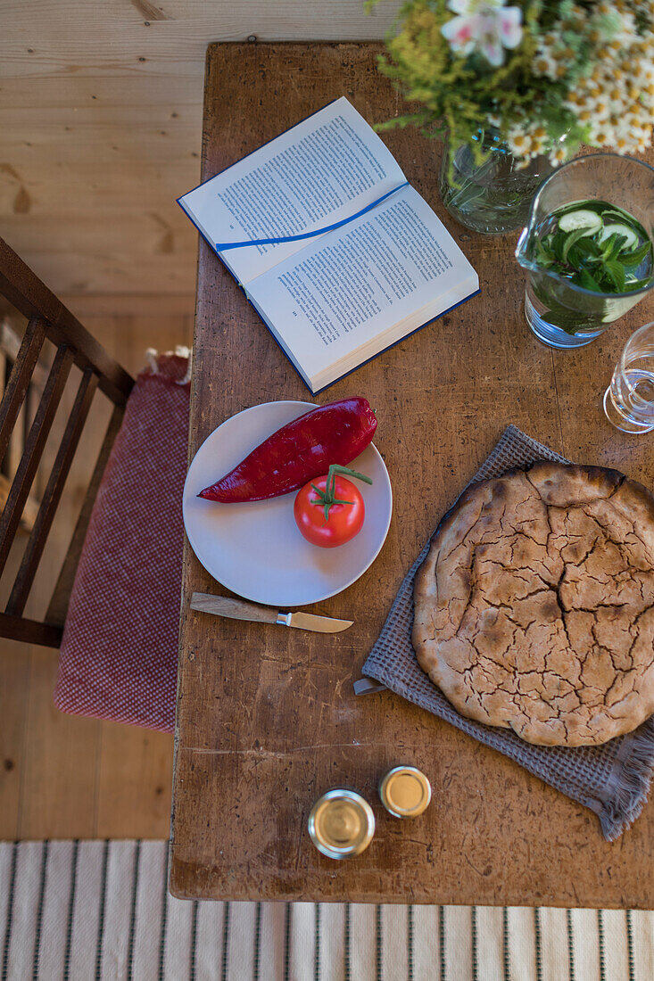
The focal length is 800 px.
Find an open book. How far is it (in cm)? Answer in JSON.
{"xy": [332, 243], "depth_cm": 86.8}
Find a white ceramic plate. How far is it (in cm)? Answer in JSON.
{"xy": [270, 525], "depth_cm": 81.8}
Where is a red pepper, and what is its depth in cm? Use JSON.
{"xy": [300, 452], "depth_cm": 81.2}
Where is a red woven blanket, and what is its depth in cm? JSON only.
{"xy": [134, 567], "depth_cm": 104.9}
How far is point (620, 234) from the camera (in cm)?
75.4
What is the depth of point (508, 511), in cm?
79.6
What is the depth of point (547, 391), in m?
0.850
